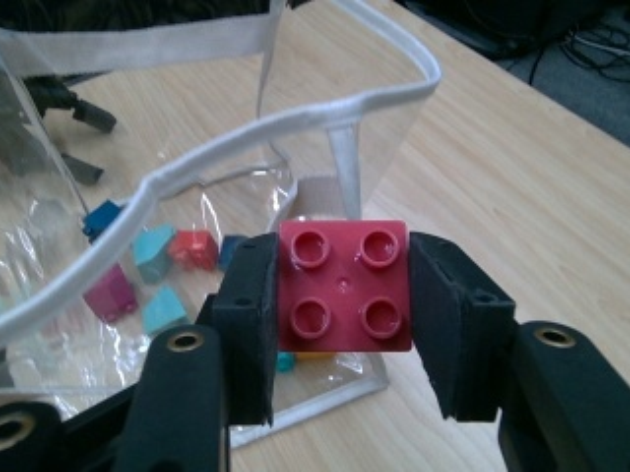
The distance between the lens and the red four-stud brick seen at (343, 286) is 10.7 cm.
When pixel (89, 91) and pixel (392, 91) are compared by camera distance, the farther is pixel (89, 91).
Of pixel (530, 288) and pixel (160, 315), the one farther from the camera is pixel (530, 288).
